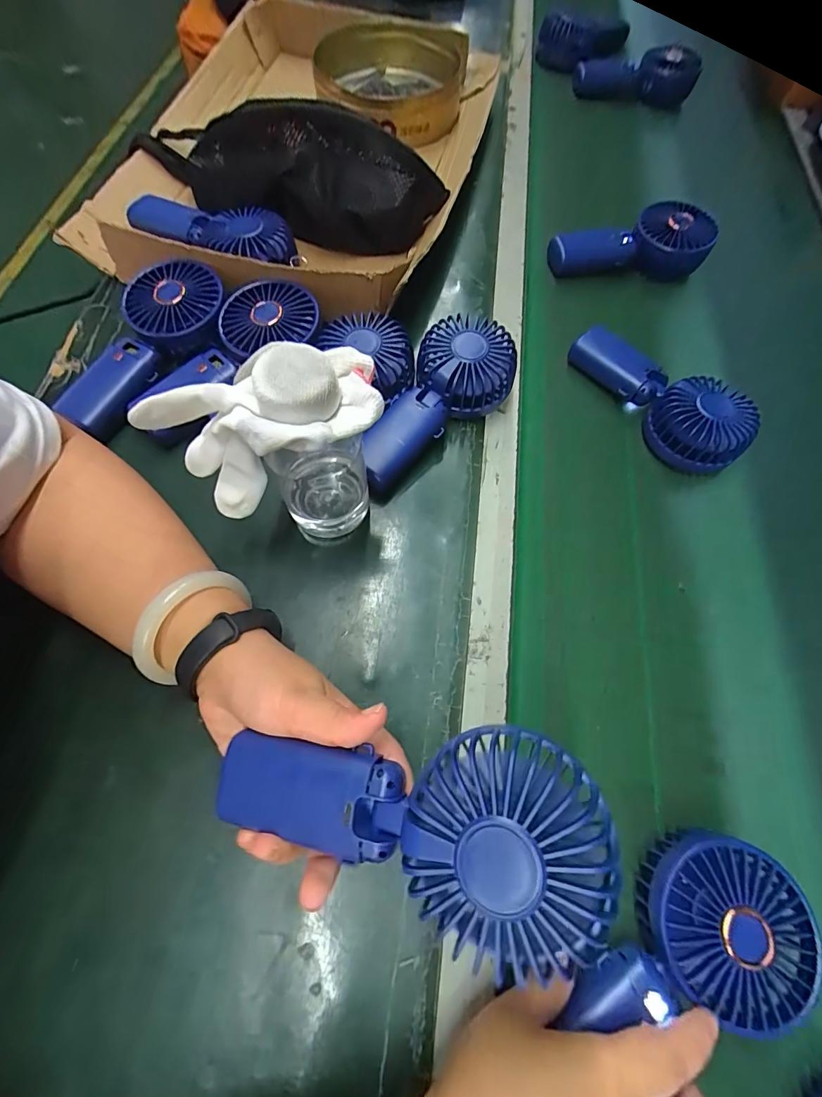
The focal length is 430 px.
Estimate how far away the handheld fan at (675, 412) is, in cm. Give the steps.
Edge pixels: (567, 356), (749, 447)
True size ~ 20.2 cm
Apparent size = sqrt((749 - 567)**2 + (447 - 356)**2) = 203 px
Distance from the camera = focal length * true size / apparent size = 430 * 20.2 / 203 = 42.8 cm
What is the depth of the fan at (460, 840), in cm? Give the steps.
Edge pixels: (233, 737), (604, 950)
True size ~ 19.4 cm
Apparent size = sqrt((604 - 233)**2 + (950 - 737)**2) = 428 px
Distance from the camera = focal length * true size / apparent size = 430 * 19.4 / 428 = 19.5 cm
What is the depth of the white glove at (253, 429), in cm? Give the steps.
Edge pixels: (187, 471), (355, 348)
True size ~ 12.7 cm
Apparent size = sqrt((355 - 187)**2 + (471 - 348)**2) = 208 px
Distance from the camera = focal length * true size / apparent size = 430 * 12.7 / 208 = 26.3 cm
